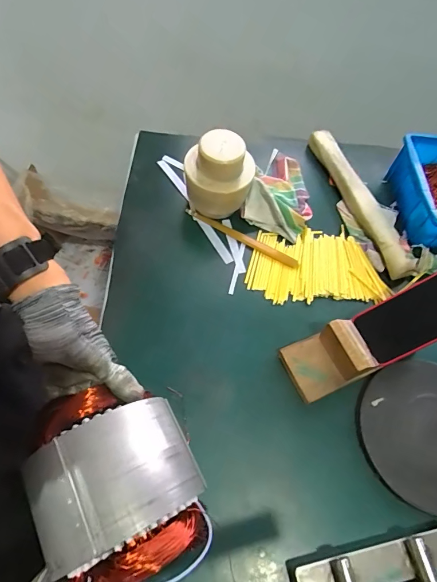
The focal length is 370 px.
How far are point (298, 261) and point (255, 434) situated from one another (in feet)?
0.928

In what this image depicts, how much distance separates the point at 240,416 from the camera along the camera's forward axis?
50.5 centimetres

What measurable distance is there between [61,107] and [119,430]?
4.398 ft

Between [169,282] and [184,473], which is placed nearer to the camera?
[184,473]

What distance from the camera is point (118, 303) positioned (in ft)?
1.856

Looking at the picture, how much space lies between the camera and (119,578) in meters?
0.298

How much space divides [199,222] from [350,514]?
18.66 inches

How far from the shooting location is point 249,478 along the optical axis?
0.461 meters

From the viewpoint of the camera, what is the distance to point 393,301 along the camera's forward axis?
53.2cm

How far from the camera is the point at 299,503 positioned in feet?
1.451

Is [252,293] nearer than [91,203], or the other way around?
[252,293]

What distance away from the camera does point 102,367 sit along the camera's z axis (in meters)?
0.346

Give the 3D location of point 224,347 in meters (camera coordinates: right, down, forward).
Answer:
(0.009, 0.084, 0.554)

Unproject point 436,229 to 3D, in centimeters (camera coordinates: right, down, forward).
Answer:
(35.1, -9.9, 60.0)

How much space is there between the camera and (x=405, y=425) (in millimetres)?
501

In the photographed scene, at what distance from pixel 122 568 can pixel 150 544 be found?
0.086 ft

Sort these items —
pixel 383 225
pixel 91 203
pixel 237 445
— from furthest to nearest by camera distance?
pixel 91 203, pixel 383 225, pixel 237 445

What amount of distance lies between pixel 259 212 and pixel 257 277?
0.119m

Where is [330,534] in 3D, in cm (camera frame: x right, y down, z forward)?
(13.1, 28.6, 43.4)

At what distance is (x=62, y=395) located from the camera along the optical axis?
37.3cm

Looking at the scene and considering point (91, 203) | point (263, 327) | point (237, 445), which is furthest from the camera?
point (91, 203)

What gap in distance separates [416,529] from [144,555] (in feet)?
1.102
